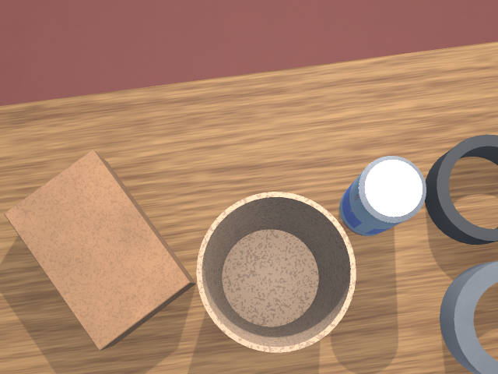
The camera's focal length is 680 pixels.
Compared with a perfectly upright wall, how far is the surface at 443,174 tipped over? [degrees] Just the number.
89
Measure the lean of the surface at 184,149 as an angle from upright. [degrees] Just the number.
90
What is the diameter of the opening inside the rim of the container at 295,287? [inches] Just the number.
4
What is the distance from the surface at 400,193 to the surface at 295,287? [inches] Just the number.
7
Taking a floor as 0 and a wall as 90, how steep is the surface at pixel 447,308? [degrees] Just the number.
90
